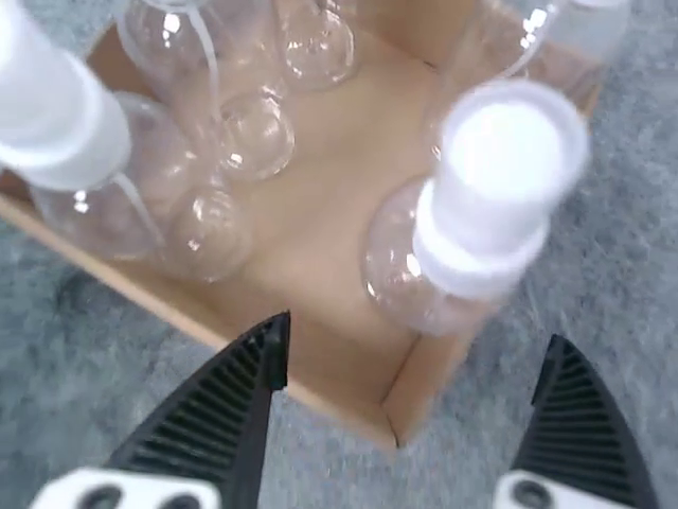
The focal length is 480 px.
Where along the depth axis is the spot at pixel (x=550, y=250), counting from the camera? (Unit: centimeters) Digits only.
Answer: 21.4
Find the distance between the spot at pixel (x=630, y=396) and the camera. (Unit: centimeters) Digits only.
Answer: 20.2
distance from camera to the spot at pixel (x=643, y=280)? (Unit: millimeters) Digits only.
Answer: 212
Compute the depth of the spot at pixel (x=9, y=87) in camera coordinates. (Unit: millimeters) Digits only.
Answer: 68
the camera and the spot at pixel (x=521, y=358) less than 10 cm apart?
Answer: nope
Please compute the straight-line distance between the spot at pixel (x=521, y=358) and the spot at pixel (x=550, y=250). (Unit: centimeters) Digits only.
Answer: 5.0
